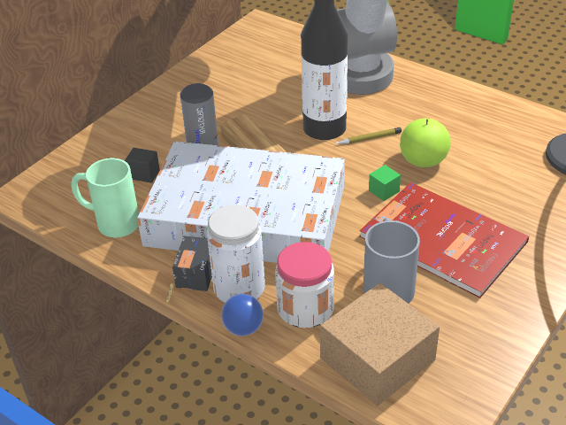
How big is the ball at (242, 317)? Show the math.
True span ≈ 5.5 cm
Edges: (242, 294), (242, 336)
Span in pixels = 336 - 294 = 42 px
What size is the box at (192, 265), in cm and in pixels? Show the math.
True span ≈ 7.4 cm
Edges: (190, 288), (195, 237)
Span in pixels = √((195 - 190)² + (288 - 237)²) = 51 px
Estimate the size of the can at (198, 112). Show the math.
True span ≈ 9.9 cm
Edges: (195, 83), (202, 144)
Span in pixels = √((202 - 195)² + (144 - 83)²) = 61 px
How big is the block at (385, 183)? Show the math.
True span ≈ 5.3 cm
Edges: (370, 173), (397, 191)
Span in pixels = √((397 - 370)² + (191 - 173)²) = 32 px
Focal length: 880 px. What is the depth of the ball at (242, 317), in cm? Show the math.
Distance = focal length × true span / span in pixels = 880 × 5.5 / 42 = 115.2 cm
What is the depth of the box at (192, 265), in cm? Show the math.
Distance = focal length × true span / span in pixels = 880 × 7.4 / 51 = 127.7 cm
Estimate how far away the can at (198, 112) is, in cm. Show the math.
Distance = focal length × true span / span in pixels = 880 × 9.9 / 61 = 142.8 cm
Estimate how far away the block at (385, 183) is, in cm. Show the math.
Distance = focal length × true span / span in pixels = 880 × 5.3 / 32 = 145.8 cm
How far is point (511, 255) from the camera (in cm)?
127.9
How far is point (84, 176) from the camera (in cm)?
132.7
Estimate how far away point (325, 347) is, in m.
1.143
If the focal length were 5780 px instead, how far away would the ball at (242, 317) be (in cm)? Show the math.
Distance = focal length × true span / span in pixels = 5780 × 5.5 / 42 = 756.9 cm
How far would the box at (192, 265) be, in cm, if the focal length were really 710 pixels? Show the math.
Distance = focal length × true span / span in pixels = 710 × 7.4 / 51 = 103.0 cm
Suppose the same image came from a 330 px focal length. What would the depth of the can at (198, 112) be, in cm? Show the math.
Distance = focal length × true span / span in pixels = 330 × 9.9 / 61 = 53.6 cm
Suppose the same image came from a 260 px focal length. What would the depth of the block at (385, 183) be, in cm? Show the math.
Distance = focal length × true span / span in pixels = 260 × 5.3 / 32 = 43.1 cm
